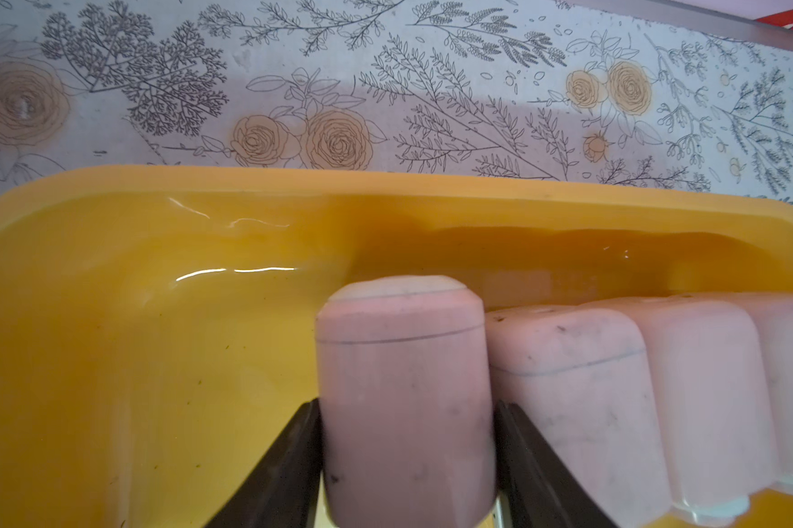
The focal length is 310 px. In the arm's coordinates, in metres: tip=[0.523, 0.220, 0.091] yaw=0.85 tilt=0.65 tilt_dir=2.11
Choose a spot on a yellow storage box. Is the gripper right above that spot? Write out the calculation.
Yellow storage box: at (303, 183)
Spot straight below the gripper: (405, 425)
Gap right in the image ≈ -0.034 m
Gap up in the image ≈ 0.071 m
Image right, in the arm's axes = (cos(yaw), sin(yaw)) = (cos(0.85), sin(0.85)) = (0.660, 0.751)
Image up, in the arm's axes = (-sin(yaw), cos(yaw)) = (-0.751, 0.660)
Move = gap right × image right + gap up × image up = -0.034 × (0.660, 0.751) + 0.071 × (-0.751, 0.660) = (-0.076, 0.021) m
Target = tip + move = (0.523, 0.220) + (-0.076, 0.021) = (0.447, 0.241) m
Length of the move = √((-0.076)² + 0.021²) = 0.079 m
Lined up (within 0.02 m)? 0.079 ≥ 0.02, so no
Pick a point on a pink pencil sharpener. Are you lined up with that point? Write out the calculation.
Pink pencil sharpener: at (403, 343)
Spot straight below the gripper: (405, 425)
Gap right in the image ≈ -0.005 m
Gap up in the image ≈ 0.026 m
Image right, in the arm's axes = (cos(yaw), sin(yaw)) = (cos(0.85), sin(0.85)) = (0.660, 0.751)
Image up, in the arm's axes = (-sin(yaw), cos(yaw)) = (-0.751, 0.660)
Move = gap right × image right + gap up × image up = -0.005 × (0.660, 0.751) + 0.026 × (-0.751, 0.660) = (-0.023, 0.013) m
Target = tip + move = (0.523, 0.220) + (-0.023, 0.013) = (0.500, 0.233) m
Length of the move = √((-0.023)² + 0.013²) = 0.026 m
Lined up (within 0.02 m)? 0.026 ≥ 0.02, so no
